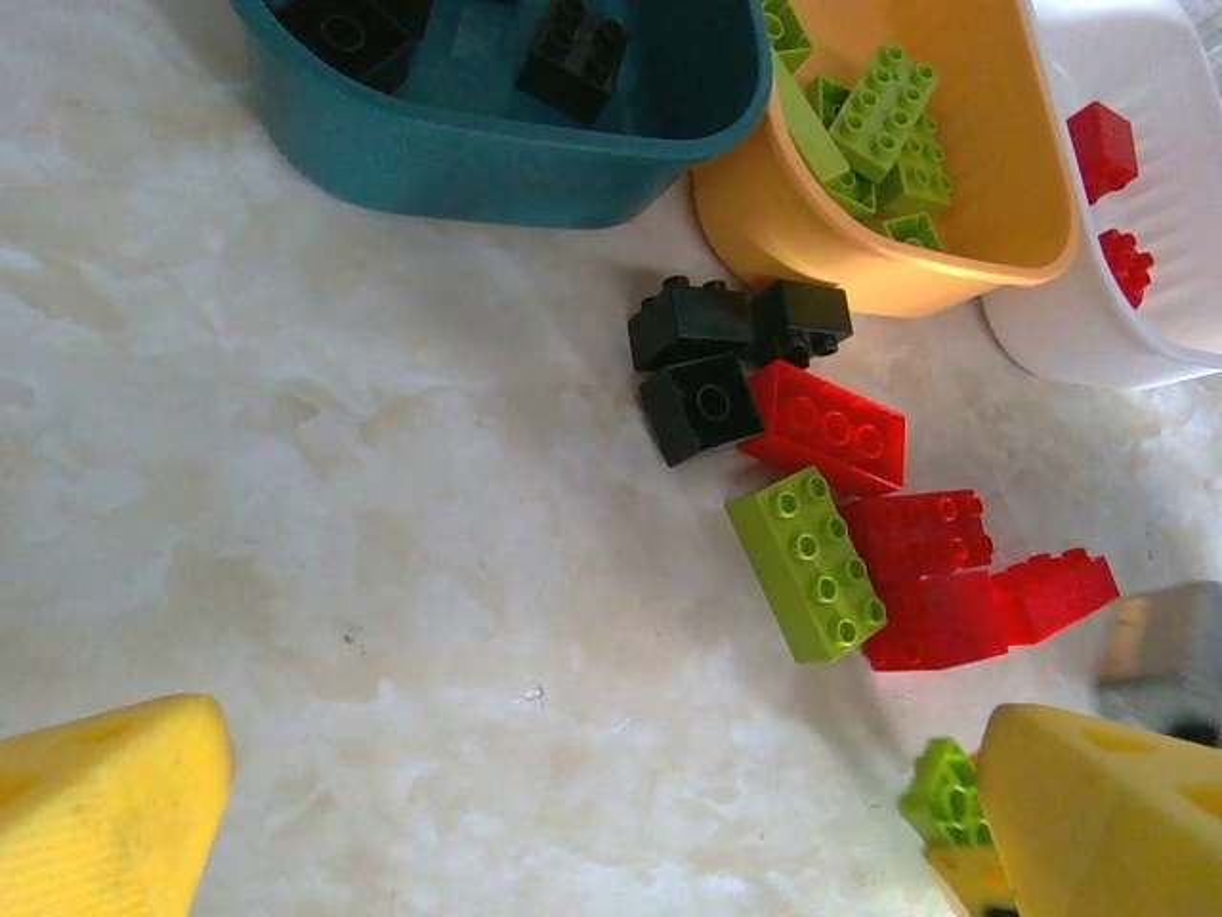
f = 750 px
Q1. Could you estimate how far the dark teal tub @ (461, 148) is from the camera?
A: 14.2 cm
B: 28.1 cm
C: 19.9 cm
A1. C

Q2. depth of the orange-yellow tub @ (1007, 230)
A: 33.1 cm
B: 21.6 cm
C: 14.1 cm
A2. A

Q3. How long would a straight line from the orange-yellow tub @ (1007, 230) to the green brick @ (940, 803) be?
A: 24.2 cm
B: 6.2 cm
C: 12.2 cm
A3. A

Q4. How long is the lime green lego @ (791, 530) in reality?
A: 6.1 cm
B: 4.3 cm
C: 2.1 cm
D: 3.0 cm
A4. A

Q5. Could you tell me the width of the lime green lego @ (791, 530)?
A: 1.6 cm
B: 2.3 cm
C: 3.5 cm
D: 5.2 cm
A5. C

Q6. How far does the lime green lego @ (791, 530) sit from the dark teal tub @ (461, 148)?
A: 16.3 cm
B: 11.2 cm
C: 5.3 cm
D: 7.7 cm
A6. A

